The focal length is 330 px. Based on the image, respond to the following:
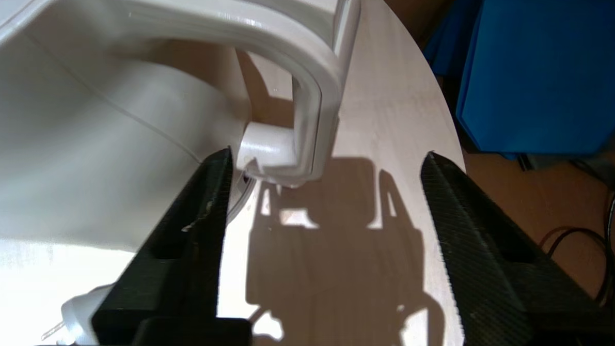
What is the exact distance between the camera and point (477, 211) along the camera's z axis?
0.297 feet

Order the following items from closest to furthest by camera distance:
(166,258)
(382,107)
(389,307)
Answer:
1. (166,258)
2. (389,307)
3. (382,107)

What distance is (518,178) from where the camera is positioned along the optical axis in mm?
555

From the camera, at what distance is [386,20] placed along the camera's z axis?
0.852ft

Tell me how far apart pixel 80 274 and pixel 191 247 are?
0.19 meters

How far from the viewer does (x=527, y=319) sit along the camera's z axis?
6.3cm

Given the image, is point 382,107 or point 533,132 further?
point 533,132

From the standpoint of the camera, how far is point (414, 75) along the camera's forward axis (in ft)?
0.80

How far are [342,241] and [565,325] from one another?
0.508ft

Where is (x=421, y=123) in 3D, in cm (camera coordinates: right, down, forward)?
(8.0, -3.5, 23.3)

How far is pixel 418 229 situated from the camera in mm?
213

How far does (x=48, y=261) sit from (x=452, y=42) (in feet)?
1.90

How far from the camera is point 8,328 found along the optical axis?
0.20 metres

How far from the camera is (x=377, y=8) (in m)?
0.26

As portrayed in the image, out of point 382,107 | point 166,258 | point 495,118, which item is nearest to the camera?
point 166,258

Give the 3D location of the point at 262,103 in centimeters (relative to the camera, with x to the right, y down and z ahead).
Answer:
(-3.4, -5.2, 25.0)

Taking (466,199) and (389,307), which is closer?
(466,199)

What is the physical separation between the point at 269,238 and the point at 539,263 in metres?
0.16

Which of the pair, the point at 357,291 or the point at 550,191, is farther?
the point at 550,191

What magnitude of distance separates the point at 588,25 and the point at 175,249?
643mm

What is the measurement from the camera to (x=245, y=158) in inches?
6.30

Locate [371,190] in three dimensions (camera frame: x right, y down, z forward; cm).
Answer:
(4.2, 1.1, 22.1)

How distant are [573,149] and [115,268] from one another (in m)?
0.65
